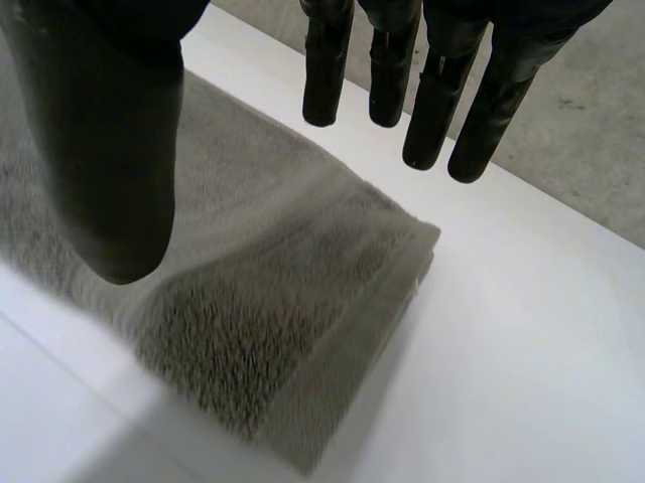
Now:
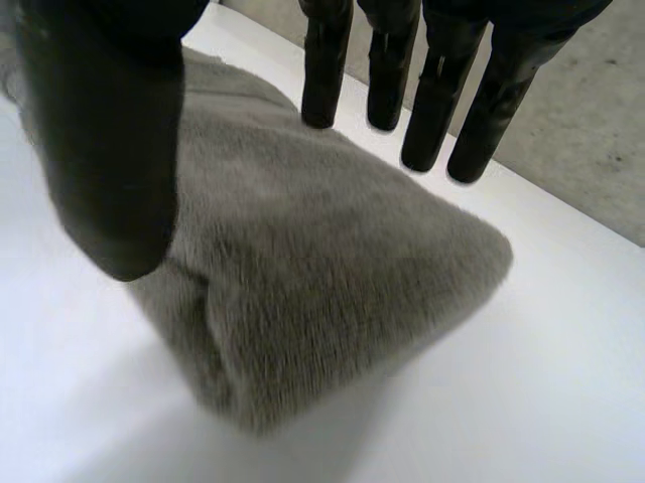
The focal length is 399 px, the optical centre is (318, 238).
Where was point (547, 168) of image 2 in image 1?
[363, 67]
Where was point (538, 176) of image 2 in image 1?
[357, 75]
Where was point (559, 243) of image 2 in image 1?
[362, 129]
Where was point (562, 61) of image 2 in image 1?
out of view
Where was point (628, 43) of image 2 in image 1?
out of view
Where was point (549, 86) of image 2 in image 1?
out of view
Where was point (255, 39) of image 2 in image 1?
out of view
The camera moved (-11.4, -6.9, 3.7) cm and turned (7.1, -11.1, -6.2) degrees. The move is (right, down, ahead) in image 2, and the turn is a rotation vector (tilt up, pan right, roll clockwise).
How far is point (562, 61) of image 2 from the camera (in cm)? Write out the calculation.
Same point in image 1: out of view, so can't triangulate
Depth by eye ≈ 50.3 cm
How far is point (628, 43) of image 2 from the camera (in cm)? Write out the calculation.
Same point in image 1: out of view, so can't triangulate
Depth by eye ≈ 46.0 cm
